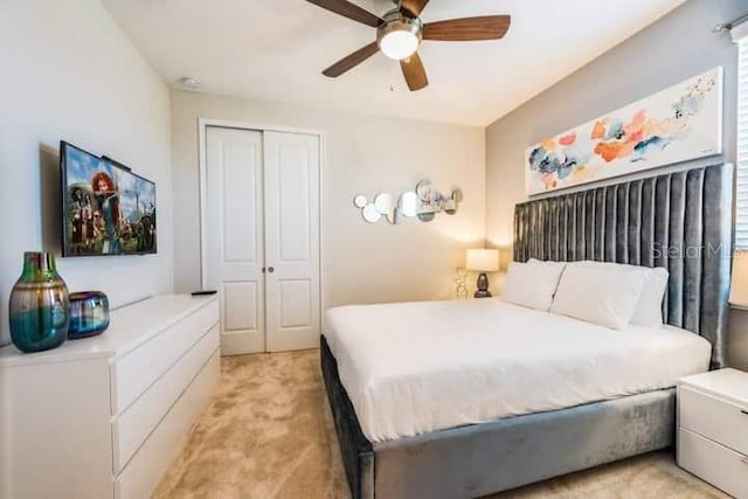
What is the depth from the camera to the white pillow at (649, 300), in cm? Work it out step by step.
Edges: (653, 267), (646, 327)
Real span parallel to the image plane: about 38.5 cm
Span in pixels = sqrt((653 - 646)^2 + (327 - 267)^2) = 60 px
Focal length: about 320 px
Distance from the camera = focal length * real span / span in pixels = 320 * 38.5 / 60 = 205.3 cm
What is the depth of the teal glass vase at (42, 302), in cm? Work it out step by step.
Edges: (37, 251), (37, 352)
Real span parallel to the image plane: about 39.1 cm
Span in pixels = 352 - 251 = 101 px
Distance from the camera = focal length * real span / span in pixels = 320 * 39.1 / 101 = 123.9 cm
